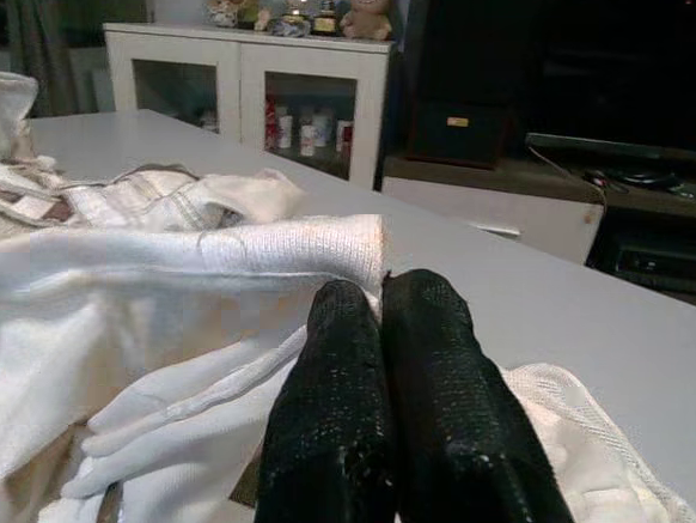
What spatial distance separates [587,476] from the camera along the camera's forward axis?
27.8cm

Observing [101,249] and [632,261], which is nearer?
[101,249]

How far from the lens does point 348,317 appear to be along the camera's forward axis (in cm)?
7.7

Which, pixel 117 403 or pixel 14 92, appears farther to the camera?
pixel 14 92

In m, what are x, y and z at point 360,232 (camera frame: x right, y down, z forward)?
(0.003, -0.006, 0.098)

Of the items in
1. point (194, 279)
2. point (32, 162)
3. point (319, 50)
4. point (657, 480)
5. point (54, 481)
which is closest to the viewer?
point (194, 279)

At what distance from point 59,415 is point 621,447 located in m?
0.316

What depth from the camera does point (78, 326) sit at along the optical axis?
0.138 metres

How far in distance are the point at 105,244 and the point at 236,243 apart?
3.9 cm

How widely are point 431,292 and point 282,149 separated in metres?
1.240

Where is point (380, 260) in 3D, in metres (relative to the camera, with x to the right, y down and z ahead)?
(0.006, 0.000, 0.094)

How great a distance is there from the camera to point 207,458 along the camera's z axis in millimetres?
140

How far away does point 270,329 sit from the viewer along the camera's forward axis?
119 mm

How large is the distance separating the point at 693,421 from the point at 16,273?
42.8cm

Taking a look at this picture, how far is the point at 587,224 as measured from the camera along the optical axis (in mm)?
1172

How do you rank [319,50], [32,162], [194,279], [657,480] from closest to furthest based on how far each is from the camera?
[194,279], [657,480], [32,162], [319,50]

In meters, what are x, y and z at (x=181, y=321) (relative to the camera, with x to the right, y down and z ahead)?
(-0.046, 0.016, 0.131)

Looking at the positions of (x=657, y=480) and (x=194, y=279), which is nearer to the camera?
(x=194, y=279)

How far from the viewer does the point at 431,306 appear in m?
0.082

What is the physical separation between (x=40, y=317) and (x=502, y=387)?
13.4 cm

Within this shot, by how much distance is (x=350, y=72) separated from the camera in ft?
3.617

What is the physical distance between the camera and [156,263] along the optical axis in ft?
0.386

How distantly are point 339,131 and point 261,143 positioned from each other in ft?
0.683
